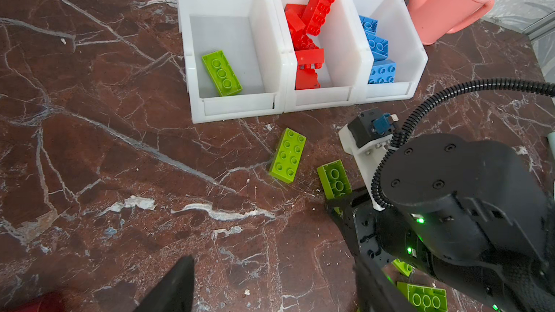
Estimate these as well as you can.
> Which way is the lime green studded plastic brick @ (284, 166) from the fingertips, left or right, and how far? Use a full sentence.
The left/right gap between the gripper fingers and the lime green studded plastic brick @ (284, 166) measures 0.6 inches to the right.
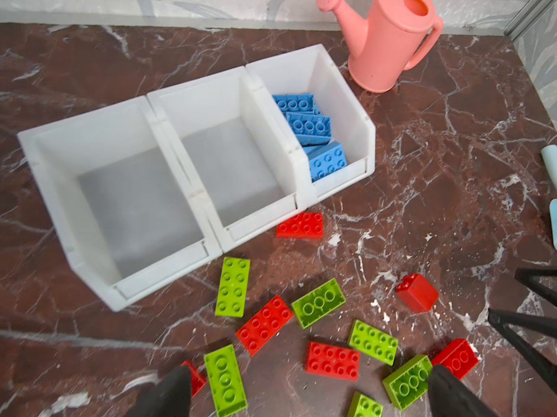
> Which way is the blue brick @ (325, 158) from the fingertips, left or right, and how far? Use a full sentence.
The left/right gap between the gripper fingers and the blue brick @ (325, 158) measures 1.0 inches to the right.
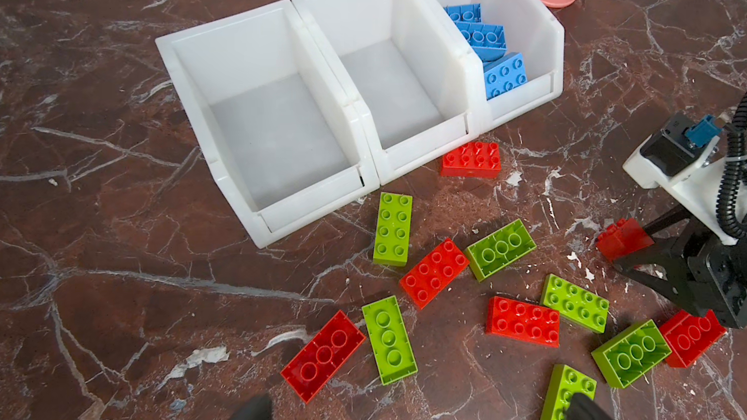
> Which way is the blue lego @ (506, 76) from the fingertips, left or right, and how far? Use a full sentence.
The left/right gap between the gripper fingers and the blue lego @ (506, 76) measures 3.9 inches to the right.
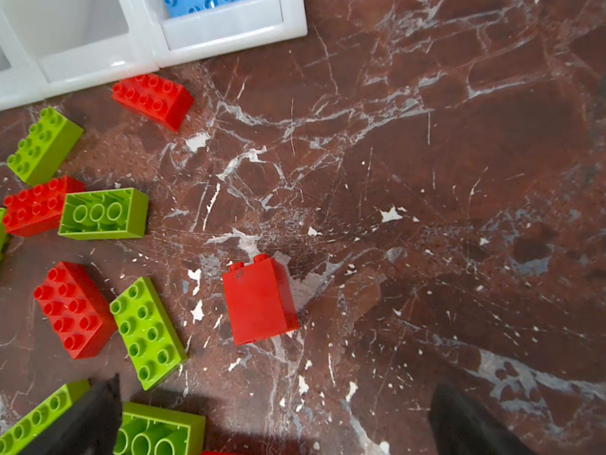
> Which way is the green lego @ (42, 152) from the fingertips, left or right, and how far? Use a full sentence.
The left/right gap between the gripper fingers and the green lego @ (42, 152) measures 7.8 inches to the left.
